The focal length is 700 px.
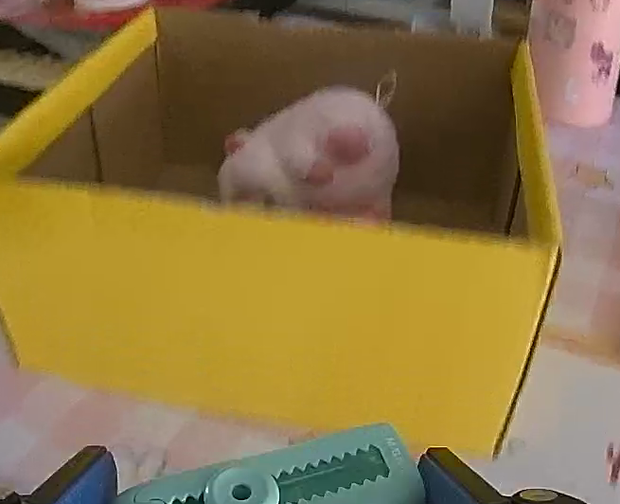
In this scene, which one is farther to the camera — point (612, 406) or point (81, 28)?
point (81, 28)

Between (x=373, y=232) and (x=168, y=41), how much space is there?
10.47 inches

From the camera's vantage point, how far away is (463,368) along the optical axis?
10.73 inches

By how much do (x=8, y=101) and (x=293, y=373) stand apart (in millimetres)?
477

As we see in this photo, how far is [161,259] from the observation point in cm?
27.0

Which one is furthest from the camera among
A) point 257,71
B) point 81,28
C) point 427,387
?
point 81,28

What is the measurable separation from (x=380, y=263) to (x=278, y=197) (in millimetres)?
168

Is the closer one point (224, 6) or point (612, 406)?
point (612, 406)

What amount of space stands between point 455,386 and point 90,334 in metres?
0.162

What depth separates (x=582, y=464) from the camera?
0.992 feet

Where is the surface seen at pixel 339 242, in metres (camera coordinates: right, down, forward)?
(0.010, -0.004, 0.246)

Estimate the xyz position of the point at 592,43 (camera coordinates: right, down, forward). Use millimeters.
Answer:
(230, -170, 526)

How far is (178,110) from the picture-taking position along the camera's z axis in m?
0.472

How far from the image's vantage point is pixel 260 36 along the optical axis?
16.84 inches

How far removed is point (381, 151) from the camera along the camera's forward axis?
1.323ft

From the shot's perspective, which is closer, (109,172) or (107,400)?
(107,400)

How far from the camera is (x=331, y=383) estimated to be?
0.958ft

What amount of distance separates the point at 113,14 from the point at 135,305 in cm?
43.5

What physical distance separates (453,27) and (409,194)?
0.942 feet

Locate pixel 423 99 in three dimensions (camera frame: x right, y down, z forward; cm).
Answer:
(7.1, -9.4, 42.9)

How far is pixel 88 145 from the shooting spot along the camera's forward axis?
374 mm

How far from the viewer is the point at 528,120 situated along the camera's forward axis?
1.065 ft

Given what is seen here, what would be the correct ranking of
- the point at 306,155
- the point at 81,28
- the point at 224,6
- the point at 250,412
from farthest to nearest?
1. the point at 224,6
2. the point at 81,28
3. the point at 306,155
4. the point at 250,412
